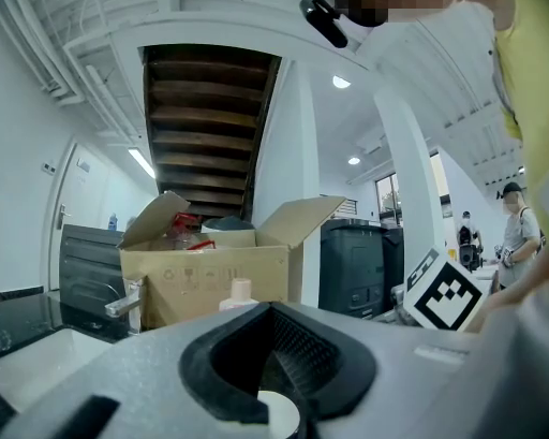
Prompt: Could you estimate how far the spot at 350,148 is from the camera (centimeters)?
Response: 528.2 cm

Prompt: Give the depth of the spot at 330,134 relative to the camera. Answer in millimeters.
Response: 4654 mm

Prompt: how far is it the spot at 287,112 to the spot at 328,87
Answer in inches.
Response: 120.1 in

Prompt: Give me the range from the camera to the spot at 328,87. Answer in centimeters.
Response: 305.2 cm

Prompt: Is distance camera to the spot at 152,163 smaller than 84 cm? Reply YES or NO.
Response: NO

